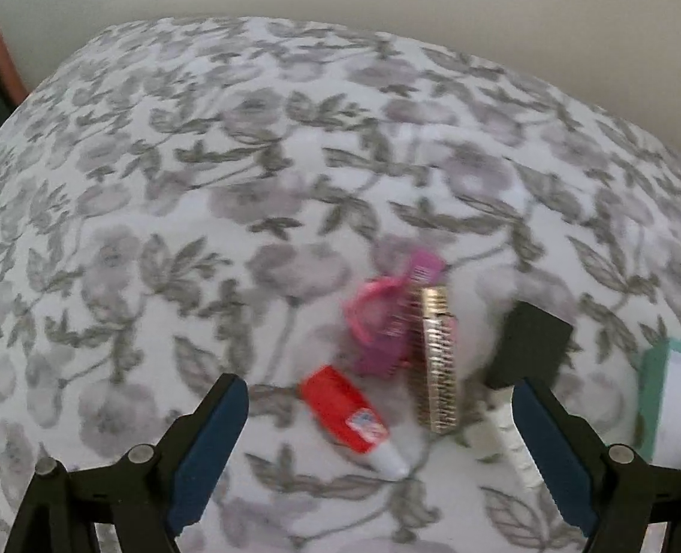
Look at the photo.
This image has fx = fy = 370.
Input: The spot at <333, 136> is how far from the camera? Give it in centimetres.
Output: 29.7
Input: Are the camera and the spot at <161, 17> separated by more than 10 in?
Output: Yes
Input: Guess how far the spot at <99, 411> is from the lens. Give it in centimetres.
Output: 20.4
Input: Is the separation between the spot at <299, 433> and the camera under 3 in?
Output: No
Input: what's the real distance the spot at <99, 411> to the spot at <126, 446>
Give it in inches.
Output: 1.3
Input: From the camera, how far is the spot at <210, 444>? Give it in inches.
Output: 3.3
